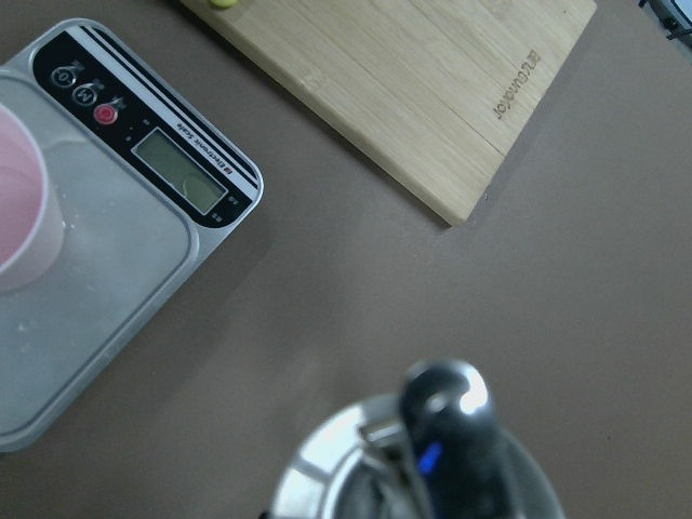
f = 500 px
Operator: How far is it from the surface at <176, 418> over to the surface at <363, 242>?
Robot: about 16.1 centimeters
Operator: Are the camera and the surface at <363, 242> separated by more than 26 centimeters?
Robot: yes
Operator: Identify the one closer to the camera: the surface at <176, 418> or the surface at <47, 401>.
Robot: the surface at <47, 401>
